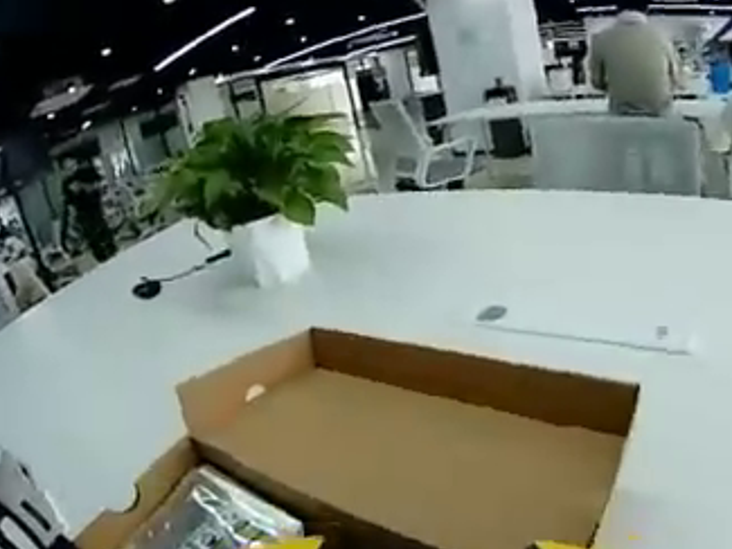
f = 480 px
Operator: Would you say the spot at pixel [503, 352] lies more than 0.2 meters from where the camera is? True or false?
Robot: True.
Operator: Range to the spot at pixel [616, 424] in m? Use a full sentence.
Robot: The camera sees the spot at pixel [616, 424] at a depth of 0.282 meters.
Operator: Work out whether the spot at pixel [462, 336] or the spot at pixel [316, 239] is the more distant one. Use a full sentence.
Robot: Between the spot at pixel [462, 336] and the spot at pixel [316, 239], the more distant from the lens is the spot at pixel [316, 239].
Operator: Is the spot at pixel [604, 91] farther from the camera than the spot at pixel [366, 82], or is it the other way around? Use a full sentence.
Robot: As for the spot at pixel [604, 91] and the spot at pixel [366, 82], the farther away is the spot at pixel [366, 82].
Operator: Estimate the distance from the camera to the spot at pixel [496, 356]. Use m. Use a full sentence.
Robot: The scene depth at the spot at pixel [496, 356] is 0.500 meters.
